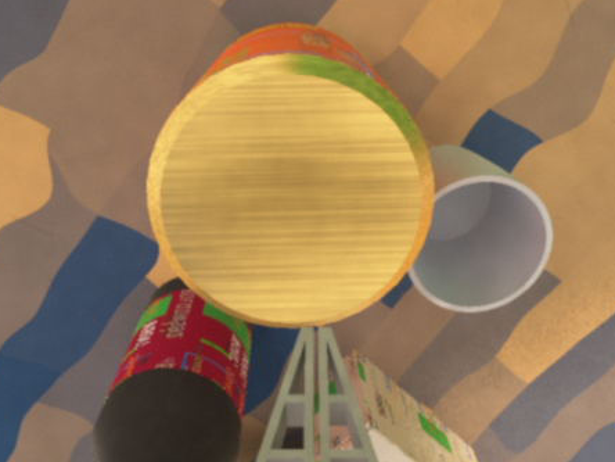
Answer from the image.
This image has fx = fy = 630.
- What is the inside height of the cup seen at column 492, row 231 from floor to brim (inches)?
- 2.1 in.
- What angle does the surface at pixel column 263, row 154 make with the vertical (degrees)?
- 90°.
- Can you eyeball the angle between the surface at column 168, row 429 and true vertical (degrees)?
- 26°.
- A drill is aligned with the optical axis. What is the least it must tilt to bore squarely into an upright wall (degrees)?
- 68°.
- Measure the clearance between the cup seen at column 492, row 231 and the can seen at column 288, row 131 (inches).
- 0.4 in.
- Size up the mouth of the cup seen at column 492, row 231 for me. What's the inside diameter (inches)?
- 1.9 in.
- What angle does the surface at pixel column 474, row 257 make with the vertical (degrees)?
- 5°.
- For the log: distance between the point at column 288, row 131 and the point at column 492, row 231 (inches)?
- 5.5 in.
